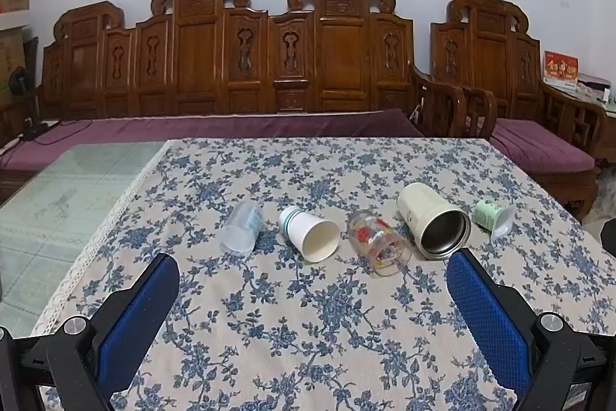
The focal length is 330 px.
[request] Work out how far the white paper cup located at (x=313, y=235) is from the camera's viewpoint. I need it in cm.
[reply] 47.9
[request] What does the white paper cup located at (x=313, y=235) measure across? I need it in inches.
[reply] 2.3
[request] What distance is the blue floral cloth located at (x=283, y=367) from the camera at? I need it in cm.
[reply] 32.2
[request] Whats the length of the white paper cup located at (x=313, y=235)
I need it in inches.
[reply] 3.9
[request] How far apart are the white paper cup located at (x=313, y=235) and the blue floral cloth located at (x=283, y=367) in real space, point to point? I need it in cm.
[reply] 20.3
